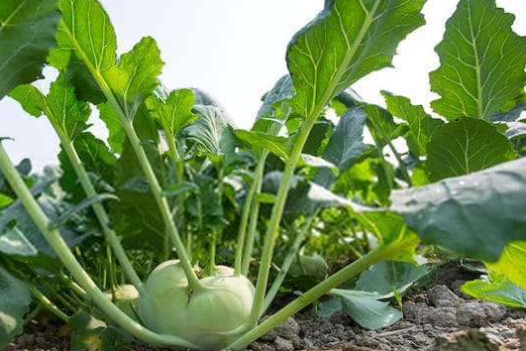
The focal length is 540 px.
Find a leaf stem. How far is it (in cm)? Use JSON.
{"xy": [323, 291], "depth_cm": 39.9}
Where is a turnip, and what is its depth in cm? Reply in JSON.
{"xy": [197, 305], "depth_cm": 41.8}
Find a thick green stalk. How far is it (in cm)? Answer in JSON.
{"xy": [277, 215], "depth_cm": 40.4}
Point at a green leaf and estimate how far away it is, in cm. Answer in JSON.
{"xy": [478, 60], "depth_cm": 58.2}
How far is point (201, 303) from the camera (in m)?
0.42
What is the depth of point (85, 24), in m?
0.42
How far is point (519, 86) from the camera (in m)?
0.59
